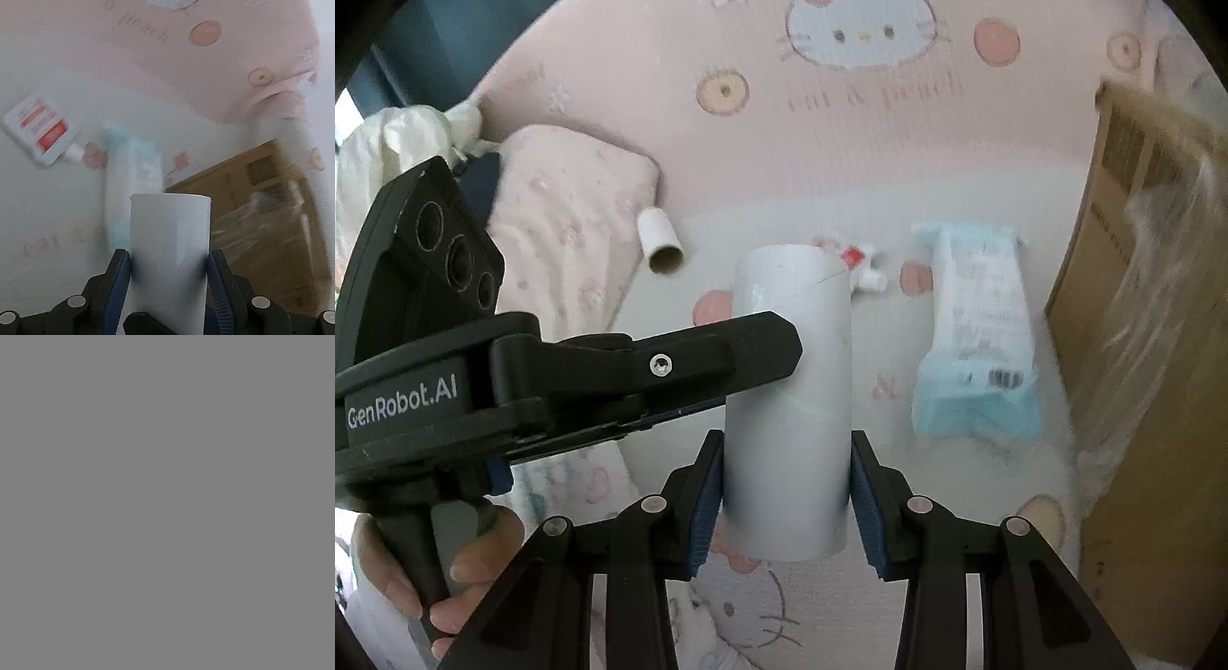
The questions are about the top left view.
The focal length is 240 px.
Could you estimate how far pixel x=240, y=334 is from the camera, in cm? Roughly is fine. 6 centimetres
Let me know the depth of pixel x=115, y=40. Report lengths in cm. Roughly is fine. 35 centimetres
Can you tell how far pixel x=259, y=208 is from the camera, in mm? 246 millimetres
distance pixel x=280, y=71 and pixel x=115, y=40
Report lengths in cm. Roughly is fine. 42 centimetres
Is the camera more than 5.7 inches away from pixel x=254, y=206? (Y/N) Y
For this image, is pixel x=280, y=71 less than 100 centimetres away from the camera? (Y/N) Y
